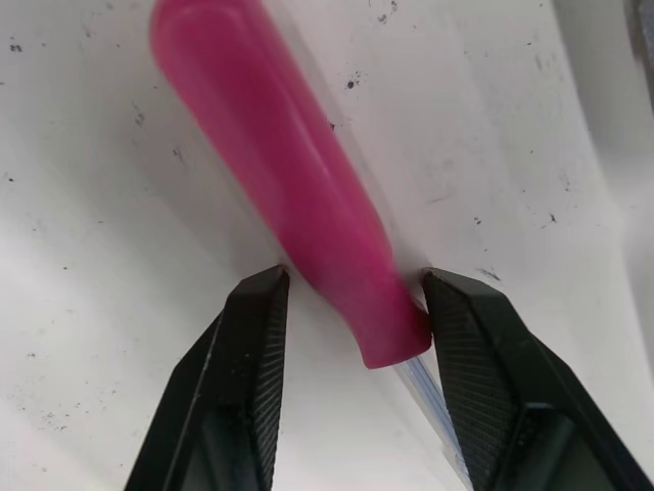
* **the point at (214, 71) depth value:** 7 centimetres
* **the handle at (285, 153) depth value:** 8 centimetres
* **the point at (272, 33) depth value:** 7 centimetres
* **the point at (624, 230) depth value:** 10 centimetres
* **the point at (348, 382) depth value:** 11 centimetres
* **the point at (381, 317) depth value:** 10 centimetres
